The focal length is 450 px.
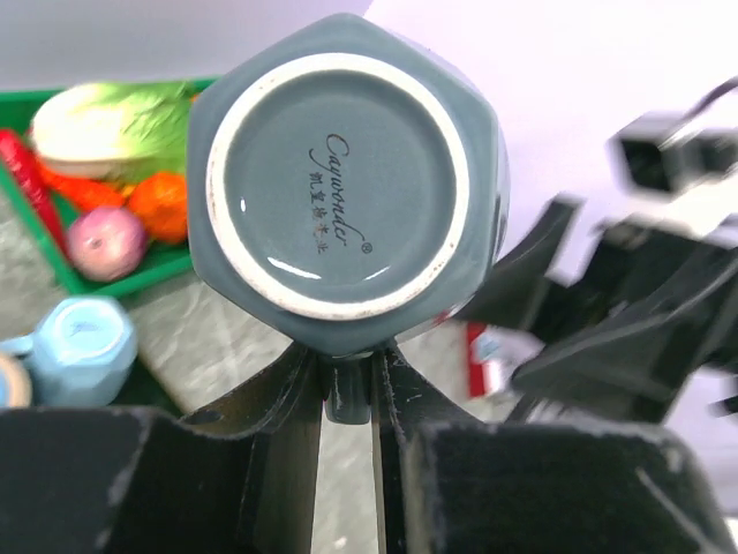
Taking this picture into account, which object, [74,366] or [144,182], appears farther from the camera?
[144,182]

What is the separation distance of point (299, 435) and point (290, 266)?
3.1 cm

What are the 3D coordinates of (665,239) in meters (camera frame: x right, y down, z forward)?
(0.161, -0.022, 0.241)

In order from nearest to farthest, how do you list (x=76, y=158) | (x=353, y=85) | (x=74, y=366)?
(x=353, y=85) → (x=74, y=366) → (x=76, y=158)

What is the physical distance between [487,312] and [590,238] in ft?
1.507

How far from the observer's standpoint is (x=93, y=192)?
1.604 feet

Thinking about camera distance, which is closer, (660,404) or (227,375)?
(660,404)

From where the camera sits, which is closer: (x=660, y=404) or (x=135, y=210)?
(x=660, y=404)

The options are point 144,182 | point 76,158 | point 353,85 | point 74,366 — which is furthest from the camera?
point 144,182

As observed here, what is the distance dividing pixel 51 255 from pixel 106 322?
11.1cm

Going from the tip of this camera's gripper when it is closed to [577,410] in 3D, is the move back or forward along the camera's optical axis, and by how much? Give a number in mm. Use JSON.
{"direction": "forward", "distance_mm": 73}

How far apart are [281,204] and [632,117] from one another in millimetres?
658

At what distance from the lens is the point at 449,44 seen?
2.284ft

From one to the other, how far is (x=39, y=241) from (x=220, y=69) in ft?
1.331

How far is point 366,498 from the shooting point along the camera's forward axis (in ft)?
1.761

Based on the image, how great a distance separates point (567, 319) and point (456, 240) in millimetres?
243

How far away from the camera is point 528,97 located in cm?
65.6

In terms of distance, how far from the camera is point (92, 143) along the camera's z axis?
1.515 feet

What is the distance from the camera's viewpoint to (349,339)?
86 mm

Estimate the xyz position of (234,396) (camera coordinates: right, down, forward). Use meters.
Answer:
(-0.025, 0.022, 0.086)

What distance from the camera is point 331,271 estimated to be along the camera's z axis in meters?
0.082

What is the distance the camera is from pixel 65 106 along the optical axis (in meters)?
0.456

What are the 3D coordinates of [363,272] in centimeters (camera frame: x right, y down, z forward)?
(-0.1, -0.1, 8.2)

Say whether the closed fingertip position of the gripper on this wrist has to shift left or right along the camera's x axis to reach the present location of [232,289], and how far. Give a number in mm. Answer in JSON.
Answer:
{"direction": "left", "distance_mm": 20}

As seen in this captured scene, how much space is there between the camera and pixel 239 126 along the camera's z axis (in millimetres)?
76

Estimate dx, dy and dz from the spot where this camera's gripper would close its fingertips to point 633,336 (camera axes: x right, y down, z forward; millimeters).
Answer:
(131, 9, 62)

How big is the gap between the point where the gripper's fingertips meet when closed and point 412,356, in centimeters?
54.6
